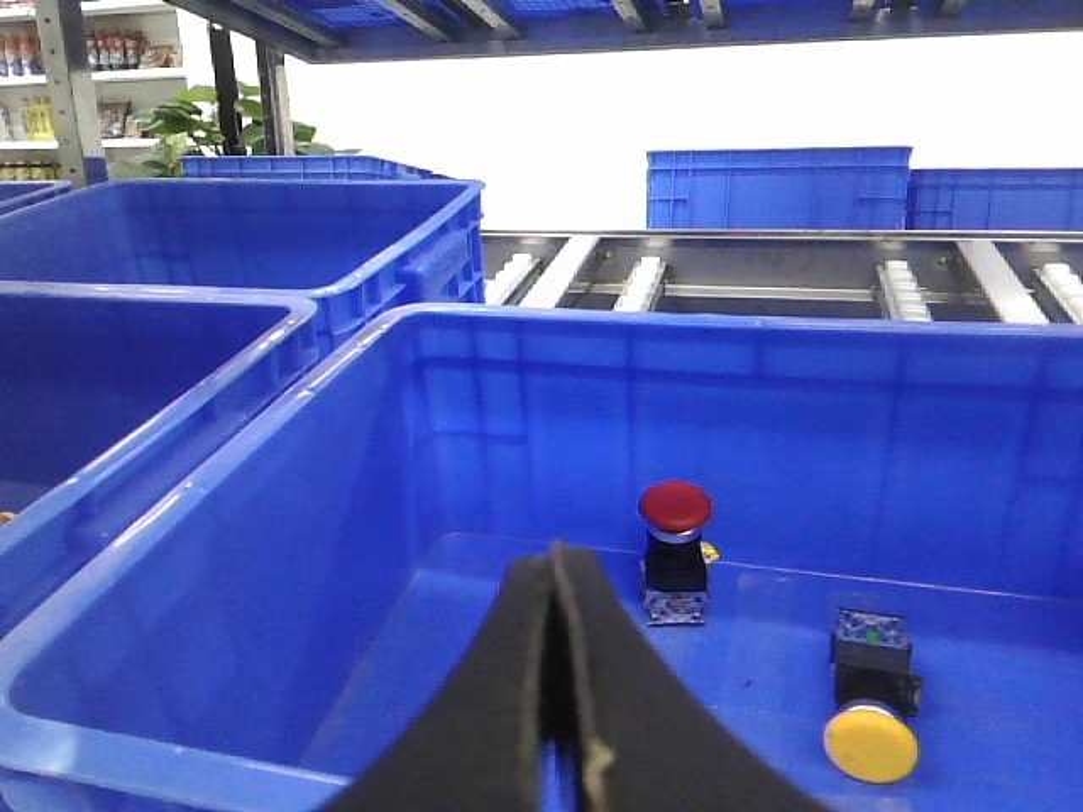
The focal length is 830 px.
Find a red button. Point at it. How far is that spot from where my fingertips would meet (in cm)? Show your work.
Where the fingertips would meet: pixel (553, 613), depth ≈ 11.7 cm
Red button: pixel (674, 506), depth ≈ 42.3 cm
Ahead = object depth - fingertip depth = 42.3 - 11.7 = 30.6 cm
Right of the fingertips ≈ 6.4 cm
Down from the fingertips ≈ 2.8 cm
Distance = √(ahead² + right² + down²) = √(30.6² + 6.4² + 2.8²) = 31.4 cm
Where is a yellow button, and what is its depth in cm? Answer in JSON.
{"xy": [870, 745], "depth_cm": 34.9}
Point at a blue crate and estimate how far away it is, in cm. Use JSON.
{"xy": [239, 655], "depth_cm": 33.5}
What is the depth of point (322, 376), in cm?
39.5
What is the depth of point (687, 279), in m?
1.07
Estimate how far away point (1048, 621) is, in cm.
43.0
